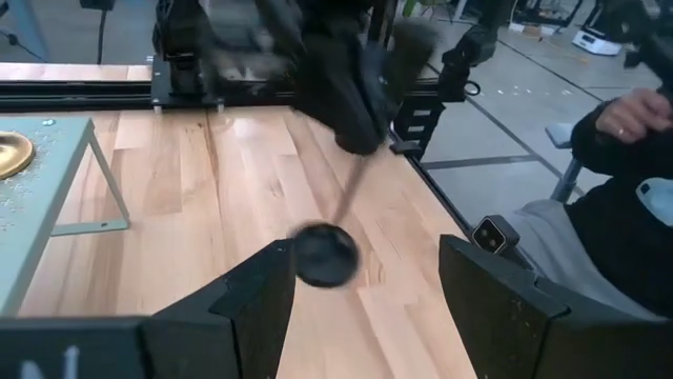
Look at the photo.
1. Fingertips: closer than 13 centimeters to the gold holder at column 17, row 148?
no
